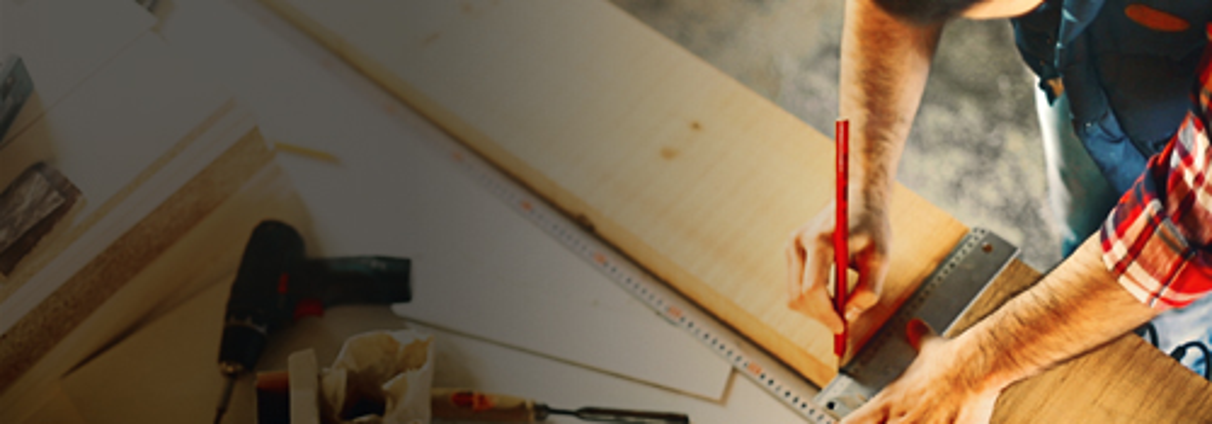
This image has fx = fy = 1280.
Could you tell me how far apart the metal ruler seen at (927, 308) and the red pencil seen at (842, 233) really are?
A. 92 mm
B. 138 mm
Answer: A
Estimate depth: the drill handle seen at (359, 279).
A. 1054 mm
B. 647 mm
C. 1717 mm
D. 2796 mm
Answer: A
distance from the drill handle seen at (359, 279) to the surface at (209, 299)?
A. 64 mm
B. 90 mm
C. 126 mm
D. 46 mm
Answer: C
